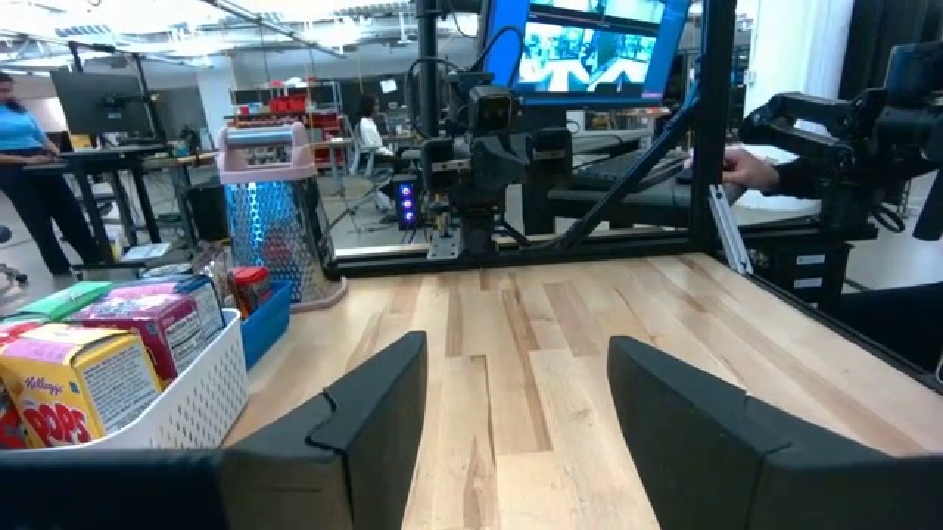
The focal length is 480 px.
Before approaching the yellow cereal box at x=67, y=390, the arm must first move 248 millimetres left and 105 millimetres down.
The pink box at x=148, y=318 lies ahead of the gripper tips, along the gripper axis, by 187 millimetres.
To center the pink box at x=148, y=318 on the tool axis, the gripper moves 229 millimetres left and 83 millimetres down.
